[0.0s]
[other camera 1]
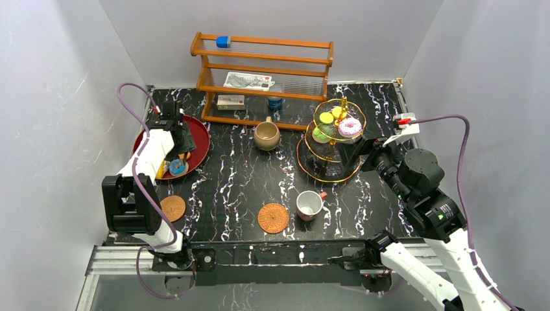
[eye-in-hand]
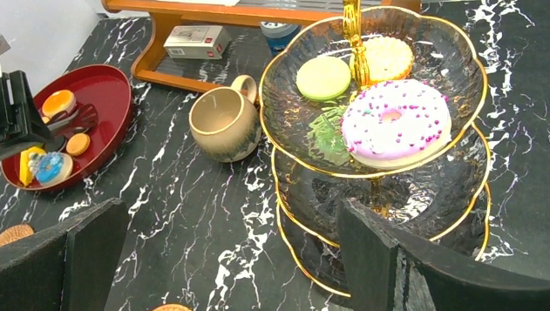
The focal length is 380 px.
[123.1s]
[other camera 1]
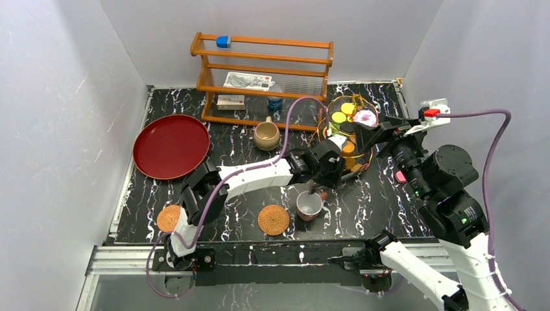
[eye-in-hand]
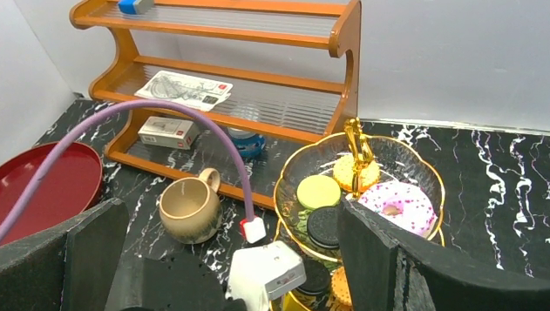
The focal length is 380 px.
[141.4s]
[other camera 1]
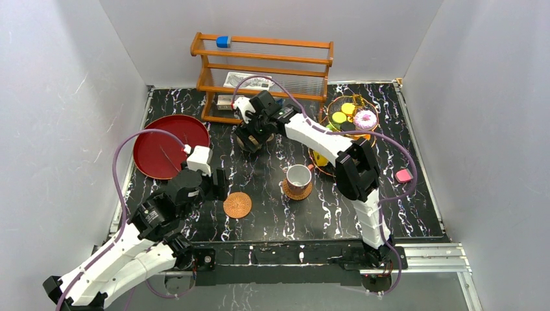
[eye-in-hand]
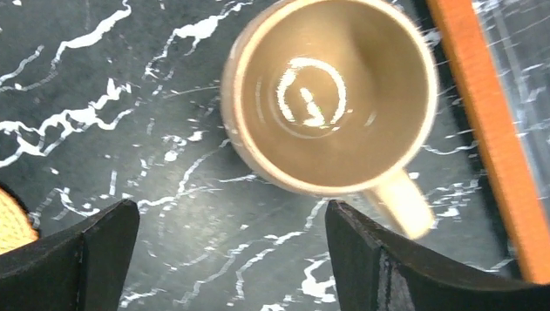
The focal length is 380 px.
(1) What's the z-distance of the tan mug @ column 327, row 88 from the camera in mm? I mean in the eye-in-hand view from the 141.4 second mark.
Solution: 236
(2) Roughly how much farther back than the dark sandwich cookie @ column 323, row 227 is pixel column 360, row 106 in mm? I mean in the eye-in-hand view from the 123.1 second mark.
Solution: 450
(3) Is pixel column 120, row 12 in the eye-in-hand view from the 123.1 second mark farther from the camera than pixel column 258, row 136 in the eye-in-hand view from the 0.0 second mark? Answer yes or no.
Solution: Yes.
